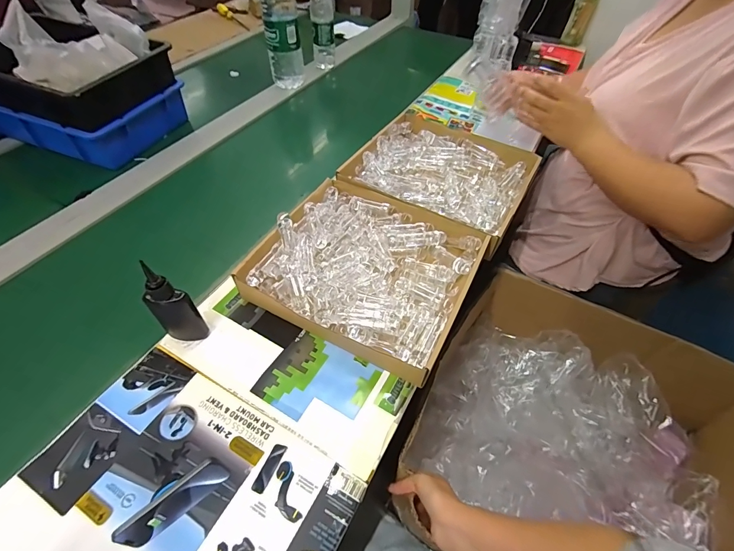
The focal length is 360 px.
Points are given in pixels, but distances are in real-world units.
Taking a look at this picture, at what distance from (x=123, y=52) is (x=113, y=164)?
241 millimetres

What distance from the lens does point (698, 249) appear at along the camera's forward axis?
701 millimetres

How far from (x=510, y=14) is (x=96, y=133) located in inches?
43.73

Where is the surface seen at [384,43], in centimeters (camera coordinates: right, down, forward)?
(7.4, -97.9, 153.7)

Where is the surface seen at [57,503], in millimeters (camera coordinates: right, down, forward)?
(-322, 238, 379)

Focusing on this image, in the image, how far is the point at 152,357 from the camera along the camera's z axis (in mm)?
491

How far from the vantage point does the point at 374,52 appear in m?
1.553

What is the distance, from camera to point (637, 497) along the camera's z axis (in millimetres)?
628

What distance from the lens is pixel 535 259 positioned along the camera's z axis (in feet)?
2.843

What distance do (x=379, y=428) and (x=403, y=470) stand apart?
0.118 meters

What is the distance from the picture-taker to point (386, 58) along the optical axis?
1565 millimetres

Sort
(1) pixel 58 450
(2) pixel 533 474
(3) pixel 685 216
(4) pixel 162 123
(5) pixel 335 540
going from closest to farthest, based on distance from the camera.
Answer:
1. (5) pixel 335 540
2. (1) pixel 58 450
3. (3) pixel 685 216
4. (2) pixel 533 474
5. (4) pixel 162 123

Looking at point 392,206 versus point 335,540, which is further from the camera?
point 392,206

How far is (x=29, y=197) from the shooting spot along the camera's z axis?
2.943ft

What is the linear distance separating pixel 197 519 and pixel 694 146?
2.578 ft

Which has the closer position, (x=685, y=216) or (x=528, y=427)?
(x=685, y=216)

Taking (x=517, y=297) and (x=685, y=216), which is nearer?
(x=685, y=216)

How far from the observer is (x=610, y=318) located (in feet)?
2.377

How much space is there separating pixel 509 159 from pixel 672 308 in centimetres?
170.5

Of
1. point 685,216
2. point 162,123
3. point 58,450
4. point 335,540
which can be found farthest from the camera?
point 162,123

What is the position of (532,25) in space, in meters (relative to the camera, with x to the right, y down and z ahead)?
(0.693, -1.047, 1.524)

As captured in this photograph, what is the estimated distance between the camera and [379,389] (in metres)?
0.470

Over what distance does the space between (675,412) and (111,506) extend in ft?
3.260
